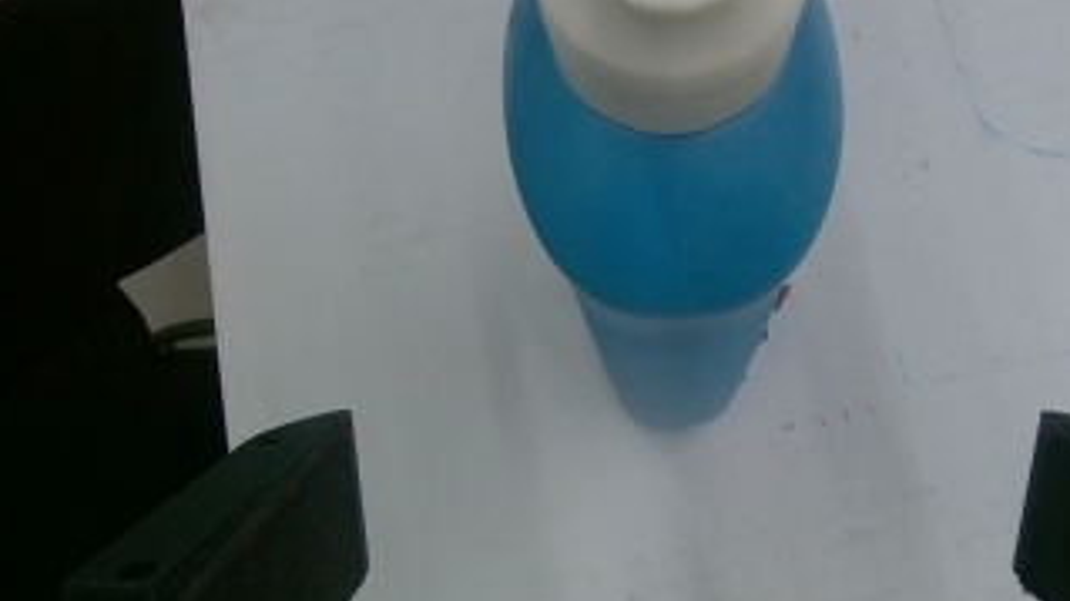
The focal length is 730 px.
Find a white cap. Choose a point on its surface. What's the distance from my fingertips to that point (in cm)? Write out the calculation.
Where the fingertips would meet: pixel (676, 455), depth ≈ 11.2 cm
White cap: pixel (672, 58), depth ≈ 8.0 cm
Ahead = object depth − fingertip depth = 8.0 − 11.2 = -3.2 cm
Right of the fingertips ≈ -0.3 cm
Down from the fingertips ≈ -4.6 cm
Distance = √(ahead² + right² + down²) = √((-3.2)² + (-0.3)² + (-4.6)²) = 5.6 cm
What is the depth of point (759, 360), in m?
0.267
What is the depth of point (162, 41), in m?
0.453
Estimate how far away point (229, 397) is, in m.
0.278
